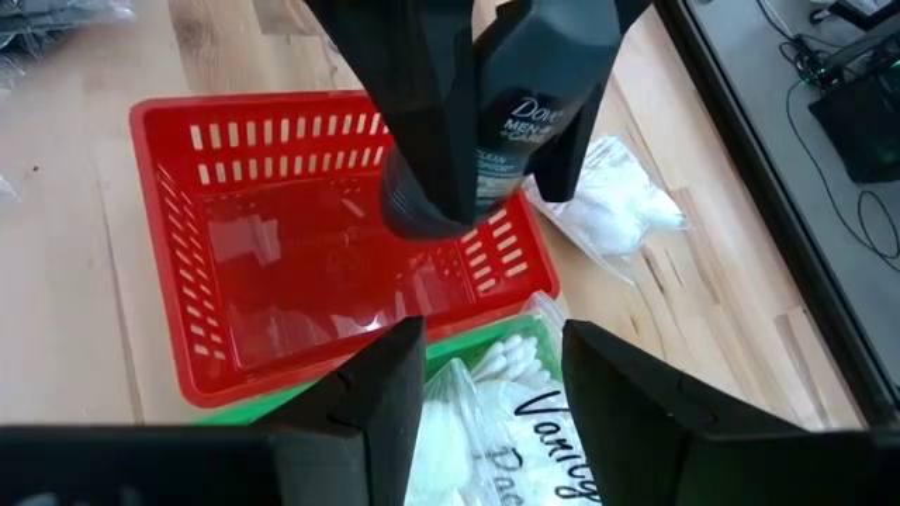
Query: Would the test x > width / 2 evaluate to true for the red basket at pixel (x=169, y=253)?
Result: no
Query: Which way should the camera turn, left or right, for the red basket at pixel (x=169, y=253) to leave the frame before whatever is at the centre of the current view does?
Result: right
